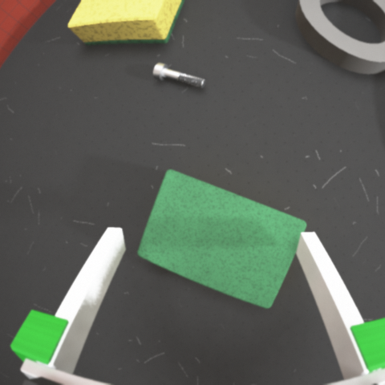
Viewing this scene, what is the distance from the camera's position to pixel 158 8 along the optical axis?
0.17m

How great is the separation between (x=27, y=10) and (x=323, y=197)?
1.946 ft

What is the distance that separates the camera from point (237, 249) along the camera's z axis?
0.500ft

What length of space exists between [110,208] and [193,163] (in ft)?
0.27

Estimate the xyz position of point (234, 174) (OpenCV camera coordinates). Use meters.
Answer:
(0.033, -0.014, 0.192)

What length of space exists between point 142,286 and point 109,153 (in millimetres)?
121

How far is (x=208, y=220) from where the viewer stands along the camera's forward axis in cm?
15.7

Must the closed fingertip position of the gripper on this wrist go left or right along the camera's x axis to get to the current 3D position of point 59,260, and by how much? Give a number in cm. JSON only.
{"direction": "left", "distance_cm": 14.8}

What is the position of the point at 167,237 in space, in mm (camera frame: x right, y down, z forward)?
(-16, 29, 162)

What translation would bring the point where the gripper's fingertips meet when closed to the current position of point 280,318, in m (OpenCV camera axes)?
(0.061, 0.078, 0.040)

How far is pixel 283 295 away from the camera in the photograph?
179mm

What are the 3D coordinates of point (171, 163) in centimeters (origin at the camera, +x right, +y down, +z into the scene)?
(-1.8, -2.4, 20.2)

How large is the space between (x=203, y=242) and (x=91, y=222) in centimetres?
11.6

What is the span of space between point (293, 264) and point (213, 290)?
69 mm

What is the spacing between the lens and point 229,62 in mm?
196

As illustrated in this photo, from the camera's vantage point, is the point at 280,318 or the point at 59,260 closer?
the point at 280,318

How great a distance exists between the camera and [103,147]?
21.6 centimetres

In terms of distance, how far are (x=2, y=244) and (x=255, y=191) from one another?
0.30 m

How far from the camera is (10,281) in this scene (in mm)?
239

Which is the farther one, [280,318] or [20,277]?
[20,277]

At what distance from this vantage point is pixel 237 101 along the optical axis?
0.635 feet

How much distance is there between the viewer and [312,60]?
0.18m

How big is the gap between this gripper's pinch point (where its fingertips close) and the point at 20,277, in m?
0.25
